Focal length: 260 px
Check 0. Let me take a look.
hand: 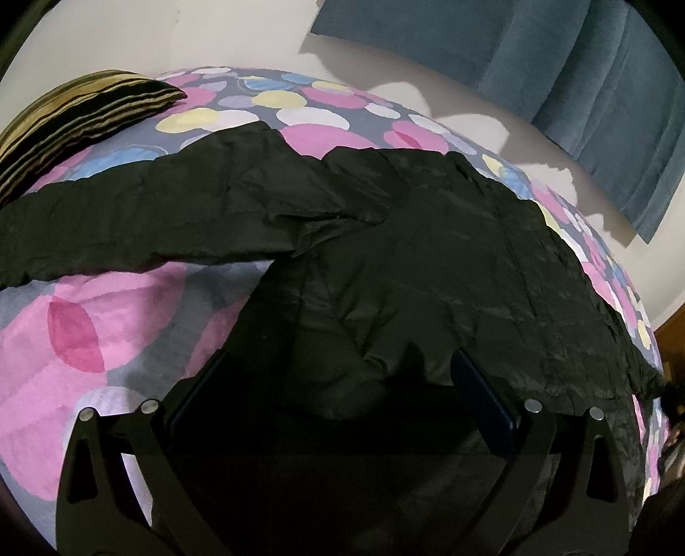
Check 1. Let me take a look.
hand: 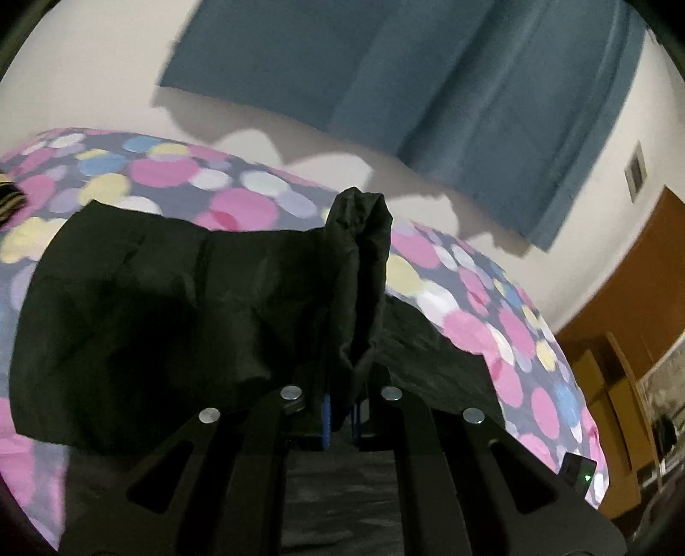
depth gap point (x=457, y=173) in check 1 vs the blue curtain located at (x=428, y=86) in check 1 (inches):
7.4
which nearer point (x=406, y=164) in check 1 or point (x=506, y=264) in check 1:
point (x=406, y=164) in check 1
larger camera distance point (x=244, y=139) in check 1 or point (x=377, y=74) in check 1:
point (x=244, y=139) in check 1
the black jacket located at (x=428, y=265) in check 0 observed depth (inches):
7.8
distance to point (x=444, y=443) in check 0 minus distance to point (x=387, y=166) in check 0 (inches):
-7.4
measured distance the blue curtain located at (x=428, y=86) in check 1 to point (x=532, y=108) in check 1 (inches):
14.9
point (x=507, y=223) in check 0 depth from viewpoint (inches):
12.8
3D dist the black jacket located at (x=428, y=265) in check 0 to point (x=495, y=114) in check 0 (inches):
29.7
